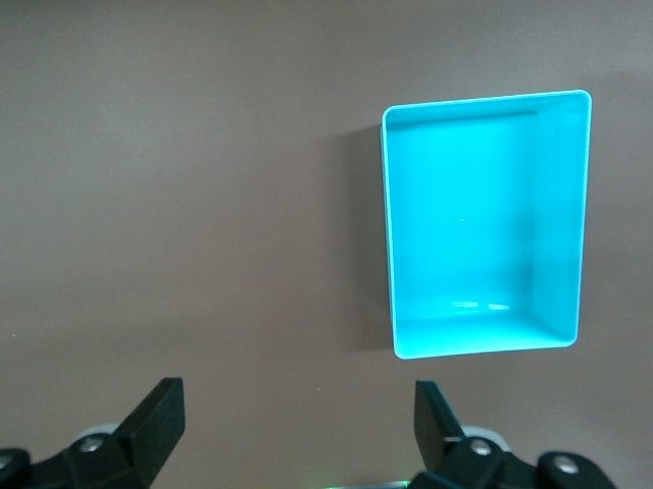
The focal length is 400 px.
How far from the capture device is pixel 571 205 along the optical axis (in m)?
0.503

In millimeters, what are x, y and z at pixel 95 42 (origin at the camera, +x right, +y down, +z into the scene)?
(-322, -281, 538)

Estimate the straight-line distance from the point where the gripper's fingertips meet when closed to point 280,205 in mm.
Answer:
440

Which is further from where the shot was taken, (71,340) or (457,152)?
(71,340)

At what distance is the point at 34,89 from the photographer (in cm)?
55.1

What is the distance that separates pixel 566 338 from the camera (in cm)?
52.5

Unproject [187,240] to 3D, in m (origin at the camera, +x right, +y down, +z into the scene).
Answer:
(-0.214, -0.008, 0.594)

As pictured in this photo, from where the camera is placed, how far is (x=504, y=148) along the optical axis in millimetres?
563

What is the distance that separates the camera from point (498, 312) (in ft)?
2.012

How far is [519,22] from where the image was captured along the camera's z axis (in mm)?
529

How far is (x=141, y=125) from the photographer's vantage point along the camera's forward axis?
1.838 ft

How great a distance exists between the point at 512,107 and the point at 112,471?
560mm

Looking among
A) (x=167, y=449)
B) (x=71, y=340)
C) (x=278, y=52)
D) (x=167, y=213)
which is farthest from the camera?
(x=71, y=340)

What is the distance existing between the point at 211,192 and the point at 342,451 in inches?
18.85

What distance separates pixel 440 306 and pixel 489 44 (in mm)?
381

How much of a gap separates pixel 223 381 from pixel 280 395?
9.4cm

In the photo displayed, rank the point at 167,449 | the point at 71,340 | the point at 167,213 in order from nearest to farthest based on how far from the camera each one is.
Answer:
the point at 167,449, the point at 167,213, the point at 71,340

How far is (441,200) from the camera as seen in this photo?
58.0 cm

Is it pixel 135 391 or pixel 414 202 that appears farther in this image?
pixel 135 391

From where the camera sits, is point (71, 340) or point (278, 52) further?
point (71, 340)

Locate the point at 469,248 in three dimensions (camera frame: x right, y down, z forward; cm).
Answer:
(21.2, 0.3, 59.4)

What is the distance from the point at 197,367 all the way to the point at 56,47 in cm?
50.8

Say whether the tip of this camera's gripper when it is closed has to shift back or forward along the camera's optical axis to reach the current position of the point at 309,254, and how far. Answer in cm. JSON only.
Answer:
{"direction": "forward", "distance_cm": 43.3}

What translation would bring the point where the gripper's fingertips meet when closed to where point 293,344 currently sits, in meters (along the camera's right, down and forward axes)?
(-0.046, 0.097, 0.463)

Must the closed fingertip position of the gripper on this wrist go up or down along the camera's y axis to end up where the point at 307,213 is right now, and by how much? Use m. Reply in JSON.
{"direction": "up", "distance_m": 0.108}

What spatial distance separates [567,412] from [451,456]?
27.16 inches

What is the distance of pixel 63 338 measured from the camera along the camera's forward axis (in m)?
0.628
